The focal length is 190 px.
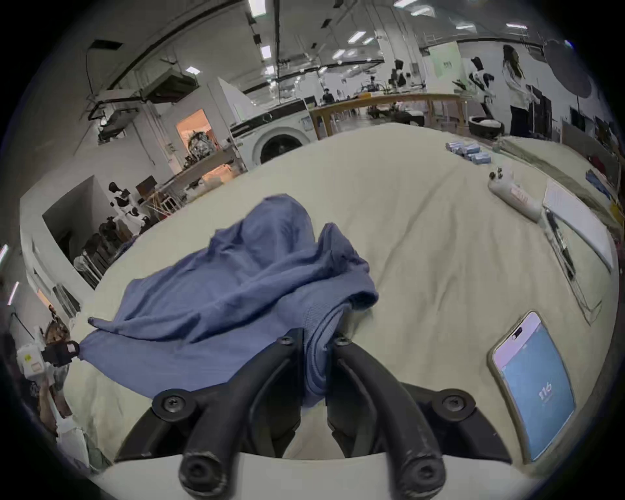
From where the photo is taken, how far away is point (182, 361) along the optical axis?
6.93 inches

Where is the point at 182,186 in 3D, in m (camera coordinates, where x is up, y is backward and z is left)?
(0.577, -1.347, 1.179)

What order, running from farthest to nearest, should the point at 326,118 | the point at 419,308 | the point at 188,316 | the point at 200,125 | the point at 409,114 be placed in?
1. the point at 200,125
2. the point at 409,114
3. the point at 326,118
4. the point at 188,316
5. the point at 419,308

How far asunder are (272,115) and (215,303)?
4.453 feet

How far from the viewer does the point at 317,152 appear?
666 millimetres

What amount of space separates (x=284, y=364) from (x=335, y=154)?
2.047 ft

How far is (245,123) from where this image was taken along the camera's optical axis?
3.530 feet

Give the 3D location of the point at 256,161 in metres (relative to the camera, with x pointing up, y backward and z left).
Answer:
(0.678, -1.281, 0.432)

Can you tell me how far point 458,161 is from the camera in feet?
1.06

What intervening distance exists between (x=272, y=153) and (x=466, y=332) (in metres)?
1.49

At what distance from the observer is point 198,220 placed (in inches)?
21.93

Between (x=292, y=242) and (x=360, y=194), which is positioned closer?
(x=292, y=242)

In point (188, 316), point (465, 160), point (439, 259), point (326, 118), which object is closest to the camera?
point (439, 259)

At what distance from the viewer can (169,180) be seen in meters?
1.33

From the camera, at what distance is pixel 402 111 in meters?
2.85

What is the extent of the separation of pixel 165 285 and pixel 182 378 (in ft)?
0.74

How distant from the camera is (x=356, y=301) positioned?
0.448 feet

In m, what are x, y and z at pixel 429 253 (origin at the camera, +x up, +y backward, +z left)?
(-0.004, -0.186, -0.134)

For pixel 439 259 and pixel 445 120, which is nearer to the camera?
pixel 439 259

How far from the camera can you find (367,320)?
16.2 centimetres

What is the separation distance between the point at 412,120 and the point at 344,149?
12.509ft

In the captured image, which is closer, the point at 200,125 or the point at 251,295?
the point at 251,295

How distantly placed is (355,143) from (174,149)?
6822 mm
